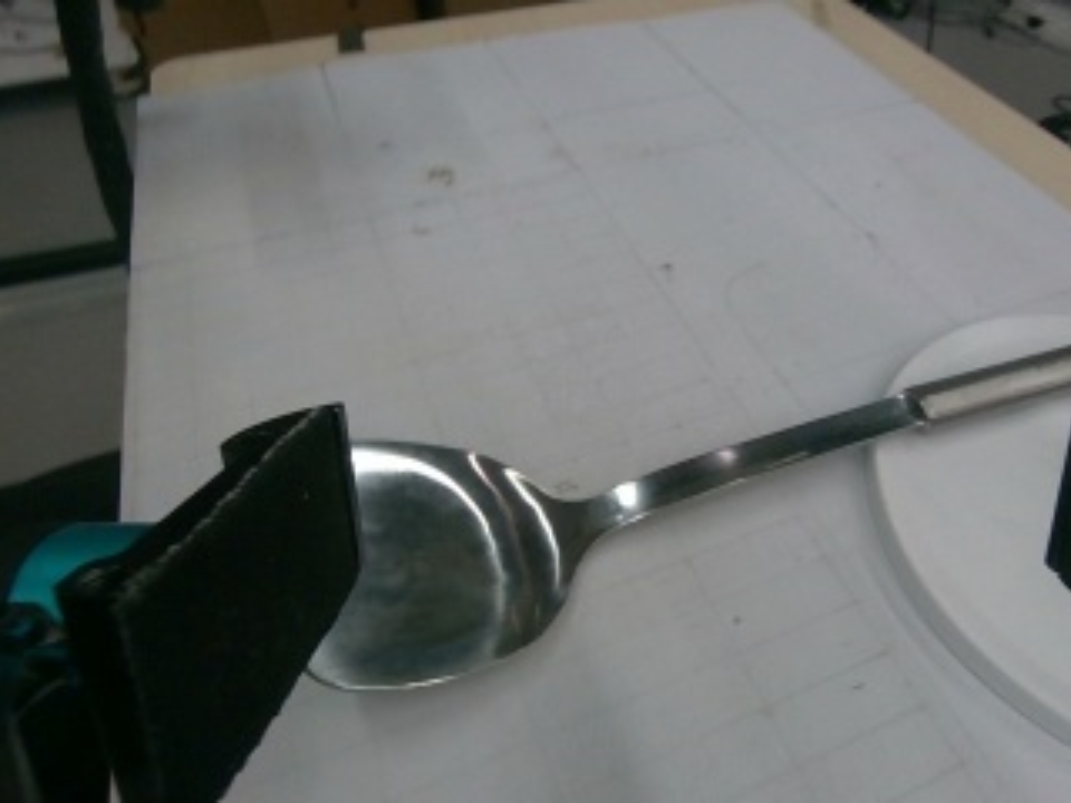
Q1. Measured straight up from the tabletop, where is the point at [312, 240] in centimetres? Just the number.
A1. 0.0

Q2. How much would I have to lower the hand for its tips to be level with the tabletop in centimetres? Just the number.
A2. 15.0

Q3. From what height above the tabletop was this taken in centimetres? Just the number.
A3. 23.8

